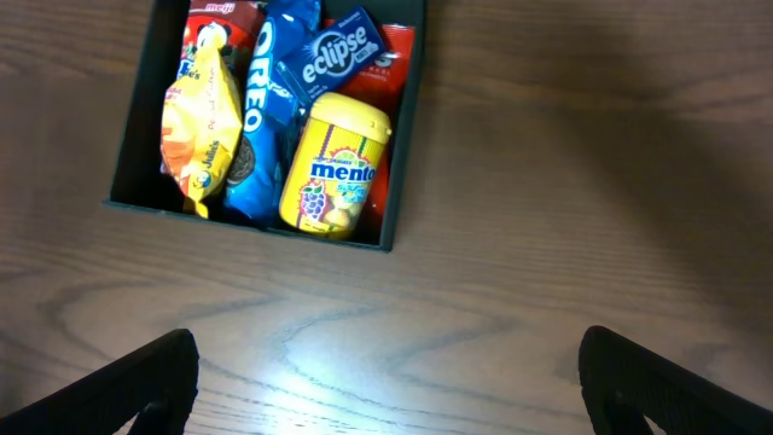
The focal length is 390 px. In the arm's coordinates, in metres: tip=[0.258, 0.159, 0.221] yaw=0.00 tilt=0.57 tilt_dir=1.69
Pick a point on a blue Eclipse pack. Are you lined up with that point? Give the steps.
Blue Eclipse pack: at (332, 48)
Where the gripper would land: (405, 297)
Error right in the image ≈ -0.057 m
Error up in the image ≈ 0.197 m
Image right, in the arm's axes = (cos(yaw), sin(yaw)) = (cos(0.00), sin(0.00)) = (1.000, 0.000)
Image up, in the arm's axes = (-sin(yaw), cos(yaw)) = (0.000, 1.000)
Move = error right × image right + error up × image up = -0.057 × (1.000, 0.000) + 0.197 × (0.000, 1.000) = (-0.057, 0.197) m
Goal = tip + move = (0.258, 0.159) + (-0.057, 0.197) = (0.201, 0.356) m
Length of the move = √((-0.057)² + 0.197²) = 0.205 m
Lined up (within 0.02 m)? 0.205 ≥ 0.02, so no
